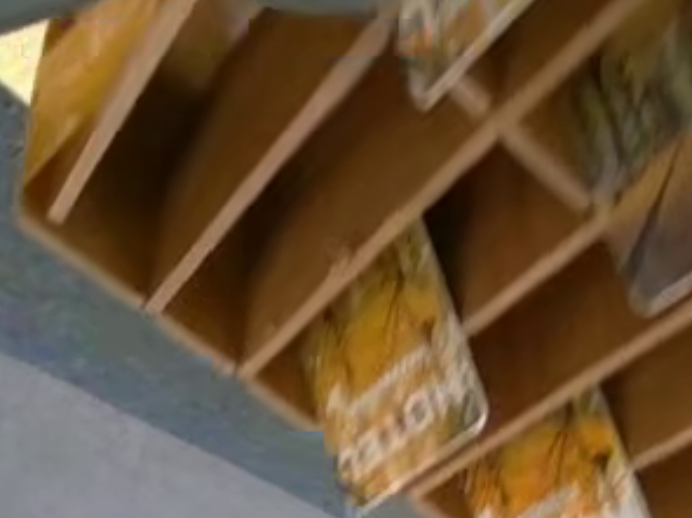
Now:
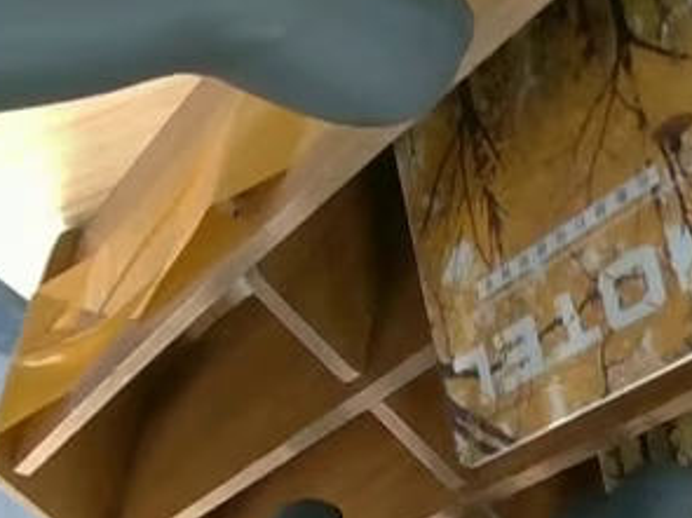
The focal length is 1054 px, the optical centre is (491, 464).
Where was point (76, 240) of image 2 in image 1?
[68, 12]
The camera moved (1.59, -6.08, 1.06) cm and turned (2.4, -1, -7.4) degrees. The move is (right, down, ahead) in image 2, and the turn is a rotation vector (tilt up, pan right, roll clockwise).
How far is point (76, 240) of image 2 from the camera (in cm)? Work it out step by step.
In image 1: (68, 12)
Lens distortion: small
With the camera's turn undone = (68, 12) rotated by (-2.4, 1, 7.4) degrees = (154, 18)
Disparity in y = 18 - 240 = -222 px
Pixels from centre = 18 - 464 = -446 px
Depth = (focal length · move down - pixels from centre · move ahead) / disparity = (1054 · (-6.08) - (-446) · 1.06) / (-222) = (-6408.32 - (-472.76)) / (-222) = -5935.56 / (-222) = 26.7 cm
